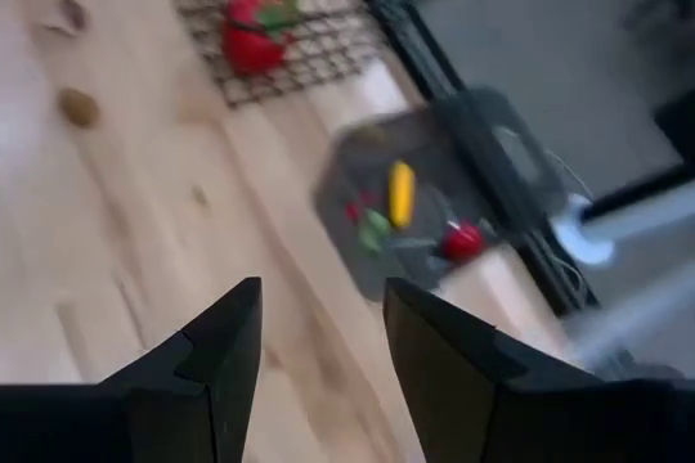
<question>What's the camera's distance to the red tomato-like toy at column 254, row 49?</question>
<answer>Approximately 0.364 m</answer>
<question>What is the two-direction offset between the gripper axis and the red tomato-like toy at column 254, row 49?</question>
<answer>Left 0.046 m; up 0.074 m</answer>
